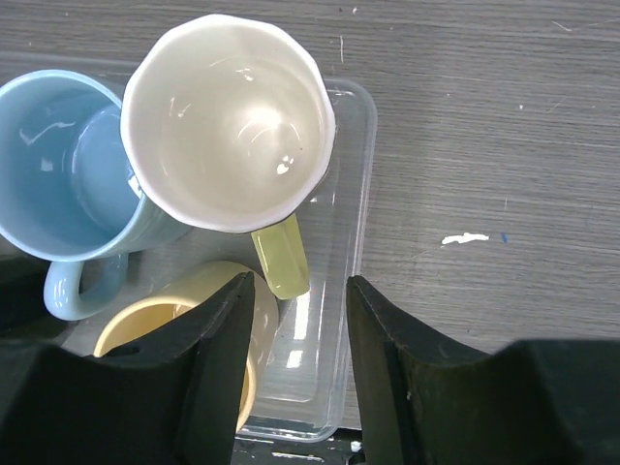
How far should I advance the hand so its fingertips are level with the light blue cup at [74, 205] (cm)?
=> It's 9.3 cm.
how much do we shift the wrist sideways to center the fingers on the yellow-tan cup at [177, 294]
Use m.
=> That's 0.057 m to the left.
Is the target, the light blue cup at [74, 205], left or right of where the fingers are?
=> Left, judging by the image.
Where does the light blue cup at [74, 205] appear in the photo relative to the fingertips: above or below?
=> In the photo, the light blue cup at [74, 205] is above the fingertips.
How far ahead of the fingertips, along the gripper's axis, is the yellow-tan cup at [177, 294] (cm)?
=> Approx. 1.0 cm.
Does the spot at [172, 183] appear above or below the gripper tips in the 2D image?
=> In the 2D image, the spot at [172, 183] is above the gripper tips.
